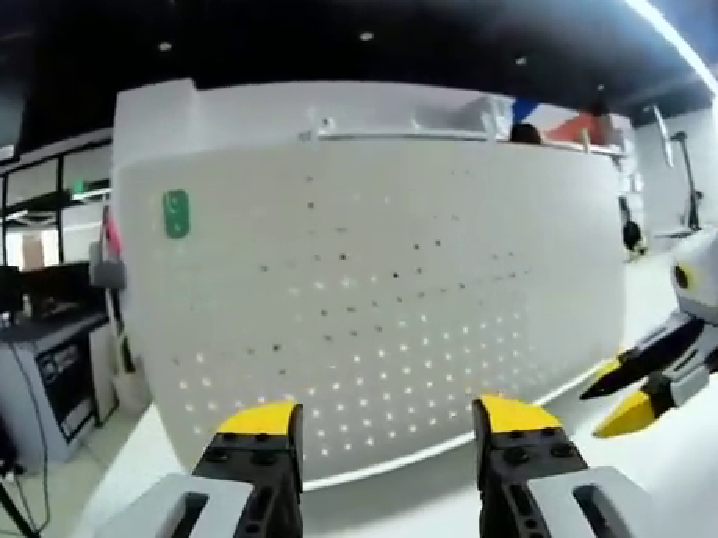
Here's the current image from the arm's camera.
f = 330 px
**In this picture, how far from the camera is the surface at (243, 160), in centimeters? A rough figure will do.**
29

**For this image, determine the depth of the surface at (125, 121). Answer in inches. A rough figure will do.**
83

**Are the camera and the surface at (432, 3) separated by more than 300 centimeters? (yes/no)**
No

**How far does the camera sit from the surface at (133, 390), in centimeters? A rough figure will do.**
191

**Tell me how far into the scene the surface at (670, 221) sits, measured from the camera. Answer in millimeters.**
3172

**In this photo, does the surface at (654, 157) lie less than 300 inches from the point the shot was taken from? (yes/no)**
Yes

